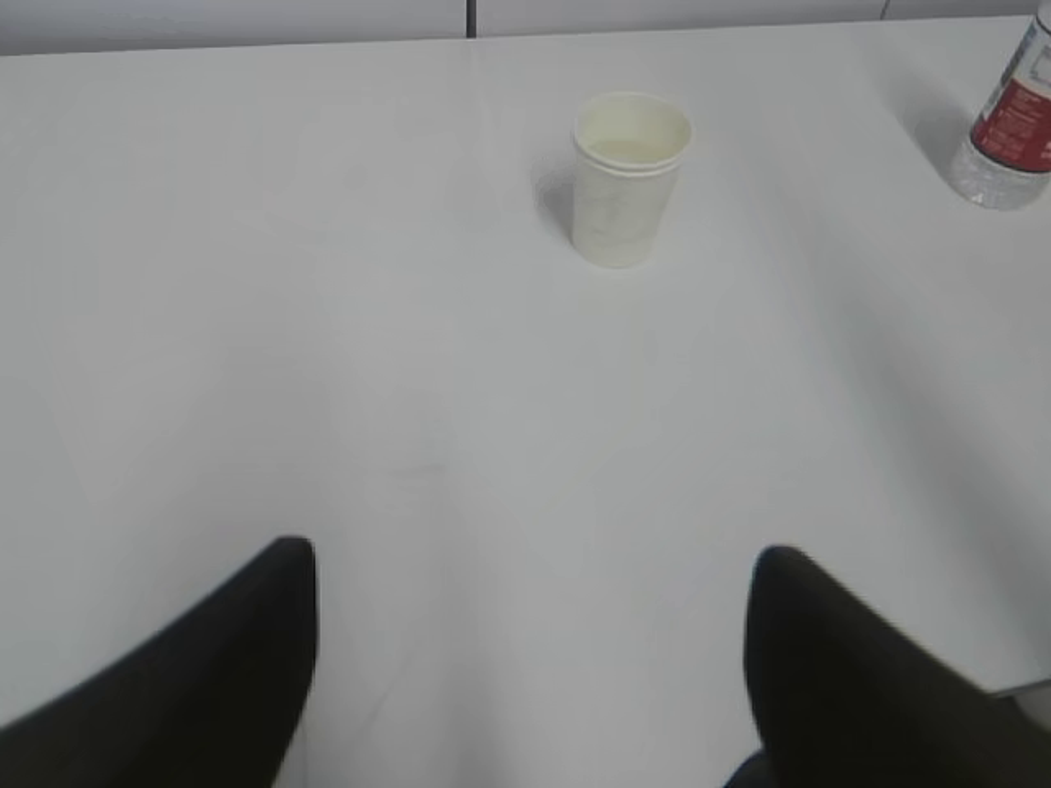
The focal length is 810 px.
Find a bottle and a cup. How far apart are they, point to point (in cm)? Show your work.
Bottle: at (1002, 164), depth: about 53.5 cm
Cup: at (633, 138), depth: about 47.7 cm
Gap in the image plane: about 25.0 cm
Depth gap = 53.5 - 47.7 = 5.8 cm
Distance = sqrt(gap in the image plane^2 + depth gap^2) = sqrt(25.0^2 + 5.8^2) = 25.7 cm
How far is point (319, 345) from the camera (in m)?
0.452
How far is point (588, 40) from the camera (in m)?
0.684
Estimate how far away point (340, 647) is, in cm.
34.4
